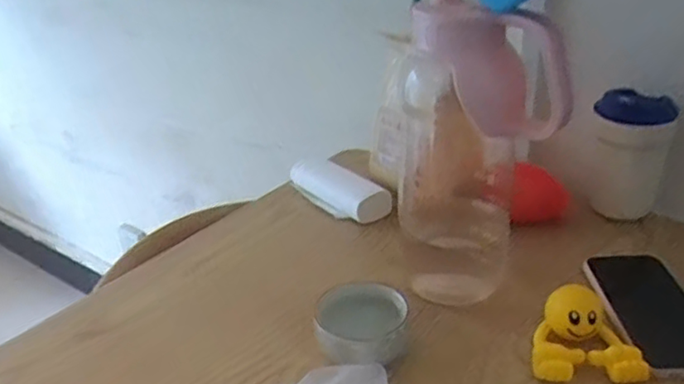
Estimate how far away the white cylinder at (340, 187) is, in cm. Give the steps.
Edges: (292, 167), (387, 215)
Physical size ≈ 14.0 cm
Size in pixels = √((387 − 292)² + (215 − 167)²) = 106 px
Focal length ≈ 630 px
Depth = focal length × physical size ÷ size in pixels = 630 × 14.0 ÷ 106 = 83.2 cm
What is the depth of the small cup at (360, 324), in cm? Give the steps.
Edges: (313, 324), (407, 324)
Physical size ≈ 8.3 cm
Size in pixels = 407 − 313 = 94 px
Depth = focal length × physical size ÷ size in pixels = 630 × 8.3 ÷ 94 = 55.6 cm
